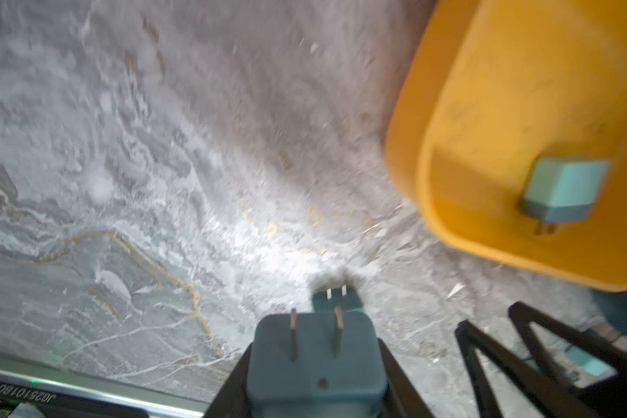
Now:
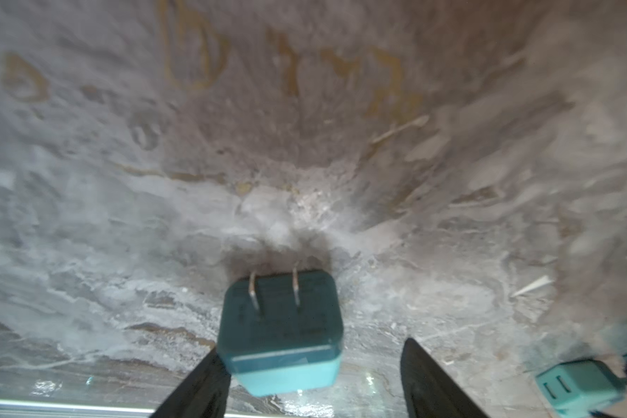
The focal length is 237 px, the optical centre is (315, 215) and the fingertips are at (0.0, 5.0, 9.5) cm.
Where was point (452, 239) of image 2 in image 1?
[402, 266]
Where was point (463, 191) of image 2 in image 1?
[399, 245]
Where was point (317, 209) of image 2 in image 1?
[347, 258]
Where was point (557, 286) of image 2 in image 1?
[469, 289]
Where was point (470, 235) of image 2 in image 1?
[409, 264]
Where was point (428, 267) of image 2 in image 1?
[396, 282]
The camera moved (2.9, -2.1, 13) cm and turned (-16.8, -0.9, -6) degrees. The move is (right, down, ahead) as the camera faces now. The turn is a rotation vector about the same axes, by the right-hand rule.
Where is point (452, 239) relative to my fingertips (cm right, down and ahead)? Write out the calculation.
Match in image 1: (402, 266)
Lens distortion: small
With the camera's turn undone = (402, 266) rotated by (16.8, 0.9, 6) degrees = (402, 205)
Shift in x = 402 - 452 = -50 px
Pixels from centre = 402 - 315 = 87 px
Depth = (focal length * move right - pixels from centre * move ahead) / shift = (237 * 2.9 - 87 * 13) / (-50) = (687.3 - 1131) / (-50) = -443.7 / (-50) = 8.9 cm
Right of the camera = (x - centre x) * depth / focal length = (452 - 315) * 8.9 / 237 = 5.1 cm
Down from the camera = (y - centre y) * depth / focal length = (239 - 215) * 8.9 / 237 = 0.9 cm
From the fingertips = (right, down, depth) - fingertips = (5.1, 0.9, 8.9) - (0.0, 5.0, 9.5) = (5.1, -4.1, -0.6) cm
Between the fingers? no
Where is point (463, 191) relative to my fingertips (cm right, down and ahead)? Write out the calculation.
Match in image 1: (399, 245)
Lens distortion: small
With the camera's turn undone = (399, 245) rotated by (16.8, 0.9, 6) degrees = (403, 184)
Shift in x = 403 - 463 = -60 px
Pixels from centre = 403 - 315 = 88 px
Depth = (focal length * move right - pixels from centre * move ahead) / shift = (237 * 2.9 - 88 * 13) / (-60) = (687.3 - 1144) / (-60) = -456.7 / (-60) = 7.6 cm
Right of the camera = (x - centre x) * depth / focal length = (463 - 315) * 7.6 / 237 = 4.7 cm
Down from the camera = (y - centre y) * depth / focal length = (191 - 215) * 7.6 / 237 = -0.8 cm
From the fingertips = (right, down, depth) - fingertips = (4.7, -0.8, 7.6) - (0.0, 5.0, 9.5) = (4.7, -5.8, -1.9) cm
Between the fingers? no
